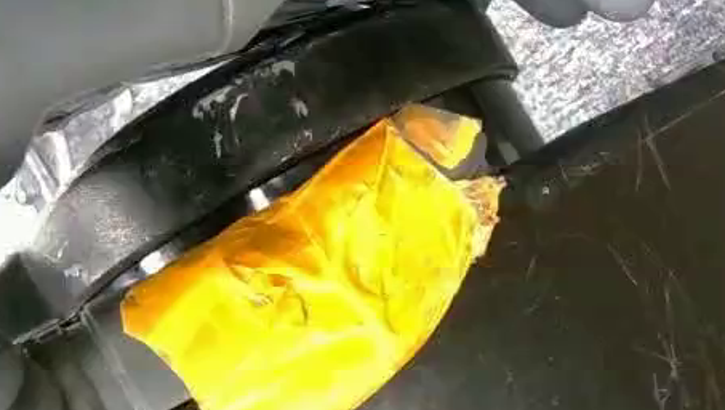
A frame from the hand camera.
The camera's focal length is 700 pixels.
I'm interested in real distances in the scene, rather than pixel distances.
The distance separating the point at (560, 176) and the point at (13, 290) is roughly 96 mm.
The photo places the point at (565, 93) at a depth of 620 mm.
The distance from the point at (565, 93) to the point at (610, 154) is 530 mm.
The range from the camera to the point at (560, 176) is 115 mm.
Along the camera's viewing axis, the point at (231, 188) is 109 mm out.
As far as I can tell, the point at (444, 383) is 105 mm from the camera.
